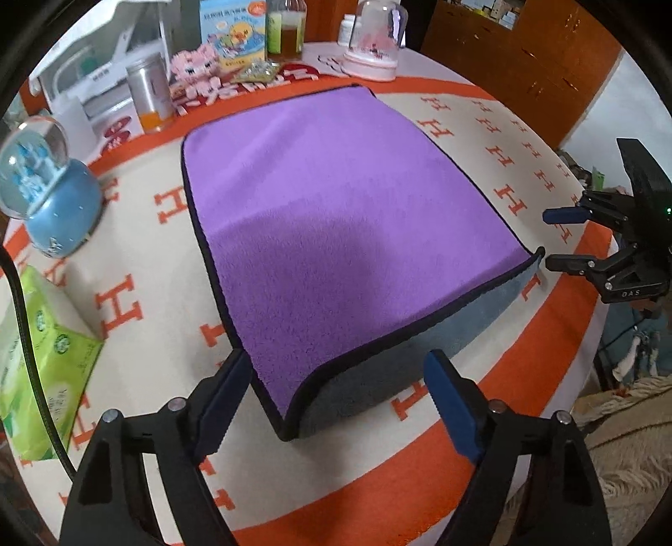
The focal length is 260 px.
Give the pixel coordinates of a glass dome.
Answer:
[374,46]

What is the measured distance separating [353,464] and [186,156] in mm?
314

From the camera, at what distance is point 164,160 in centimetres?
21.8

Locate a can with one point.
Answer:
(151,97)

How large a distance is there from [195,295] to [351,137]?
22.6 cm

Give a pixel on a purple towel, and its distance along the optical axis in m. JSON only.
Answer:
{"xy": [336, 202], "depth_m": 0.212}

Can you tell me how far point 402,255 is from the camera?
200mm

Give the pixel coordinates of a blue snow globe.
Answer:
(46, 189)

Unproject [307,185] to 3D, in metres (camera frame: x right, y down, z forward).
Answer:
(-0.024, -0.087, 0.215)

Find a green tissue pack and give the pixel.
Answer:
[41, 360]

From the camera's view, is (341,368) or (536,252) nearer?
(341,368)

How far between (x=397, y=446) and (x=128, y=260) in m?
0.255

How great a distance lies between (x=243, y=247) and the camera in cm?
18.3

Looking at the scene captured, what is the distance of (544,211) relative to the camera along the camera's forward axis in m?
0.202

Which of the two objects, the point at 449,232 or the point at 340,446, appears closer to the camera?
the point at 340,446

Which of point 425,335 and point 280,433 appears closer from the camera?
point 280,433

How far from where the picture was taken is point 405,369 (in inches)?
5.91

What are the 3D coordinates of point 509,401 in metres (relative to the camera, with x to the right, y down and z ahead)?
(0.147, 0.098, 0.164)

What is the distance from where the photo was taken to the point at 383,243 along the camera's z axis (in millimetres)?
201

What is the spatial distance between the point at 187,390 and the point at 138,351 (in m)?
0.050

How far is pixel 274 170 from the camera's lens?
0.218 metres

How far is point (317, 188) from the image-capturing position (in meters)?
0.215
